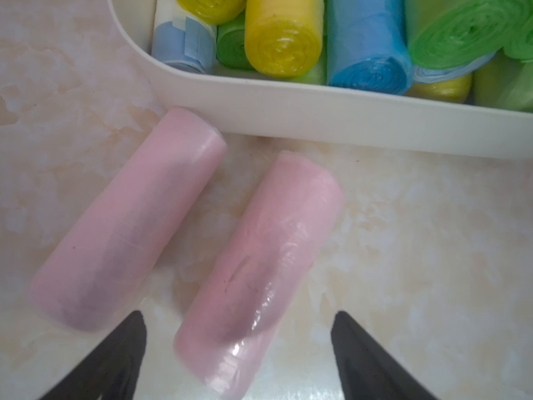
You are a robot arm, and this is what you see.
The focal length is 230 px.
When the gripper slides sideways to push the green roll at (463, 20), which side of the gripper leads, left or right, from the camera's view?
Right.

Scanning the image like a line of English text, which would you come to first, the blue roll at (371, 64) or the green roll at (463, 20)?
The blue roll.

